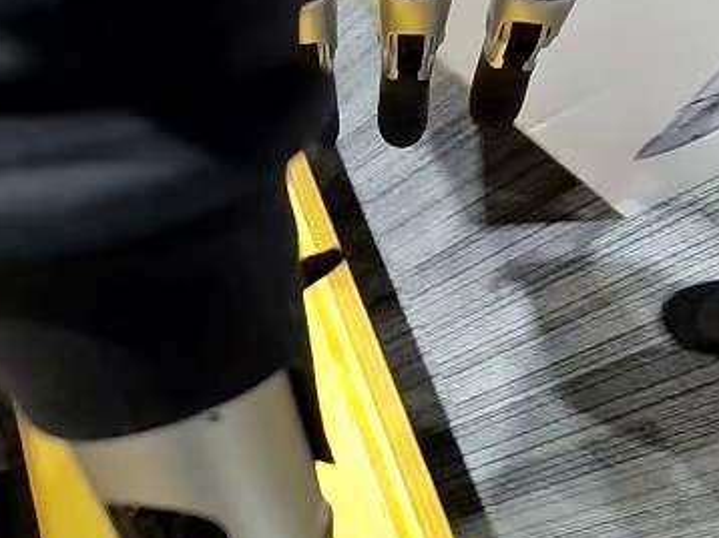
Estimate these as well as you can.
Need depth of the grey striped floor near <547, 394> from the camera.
approximately 59.5 centimetres

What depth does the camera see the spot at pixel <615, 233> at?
approximately 54.9 centimetres

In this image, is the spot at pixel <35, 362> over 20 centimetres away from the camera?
no

